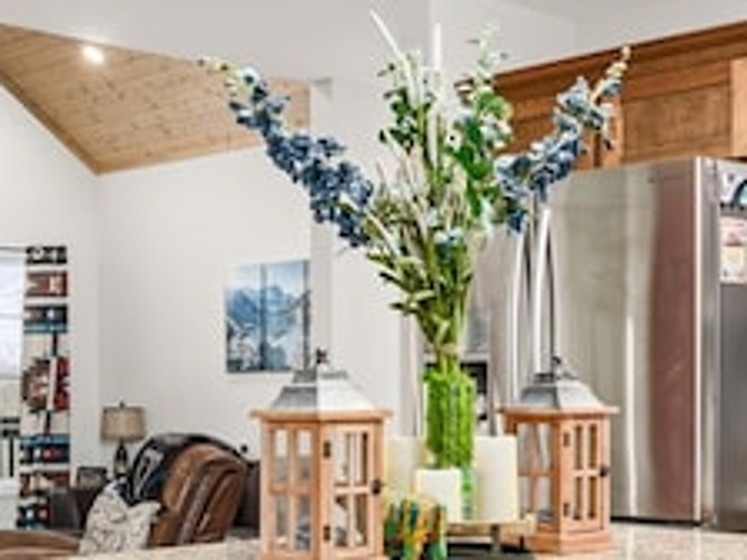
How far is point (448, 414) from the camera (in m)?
2.326
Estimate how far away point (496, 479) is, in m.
2.320
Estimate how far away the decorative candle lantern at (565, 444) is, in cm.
249.4
